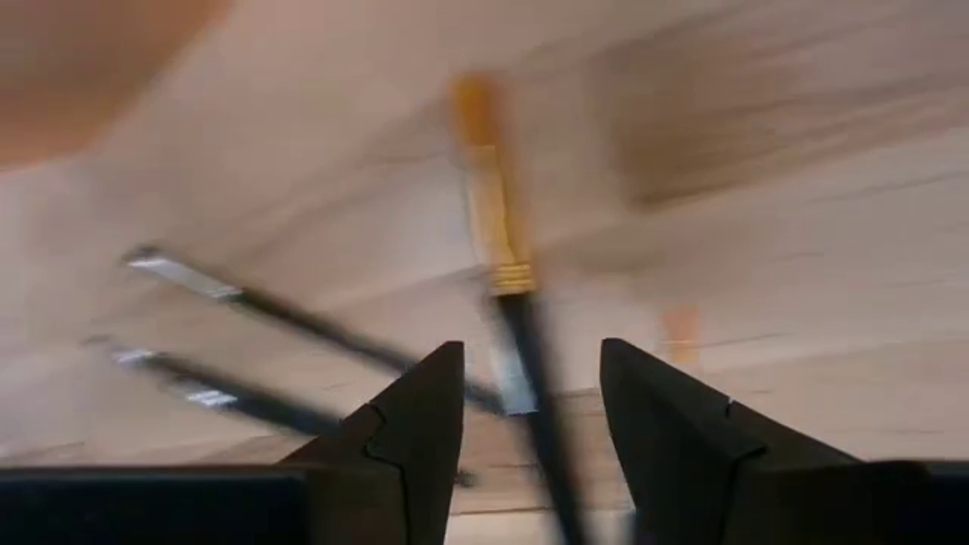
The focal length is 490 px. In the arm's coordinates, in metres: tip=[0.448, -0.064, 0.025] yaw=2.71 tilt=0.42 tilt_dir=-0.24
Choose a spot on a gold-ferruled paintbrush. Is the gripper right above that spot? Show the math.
Gold-ferruled paintbrush: pixel (495, 227)
Where the gripper would land: (575, 300)
Gap right in the picture ~ -0.021 m
Gap up in the picture ~ 0.019 m
Picture right, in the arm's axes = (cos(yaw), sin(yaw)) = (cos(2.71), sin(2.71)) = (-0.908, 0.418)
Picture up, in the arm's axes = (-sin(yaw), cos(yaw)) = (-0.418, -0.908)
Move = gap right * picture right + gap up * picture up = -0.021 * (-0.908, 0.418) + 0.019 * (-0.418, -0.908) = (0.011, -0.026) m
New position = tip + move = (0.448, -0.064) + (0.011, -0.026) = (0.459, -0.090) m
Length of the move = sqrt(0.011**2 + (-0.026)**2) = 0.028 m
Lined up (within 0.02 m)? 0.028 >= 0.02, so no
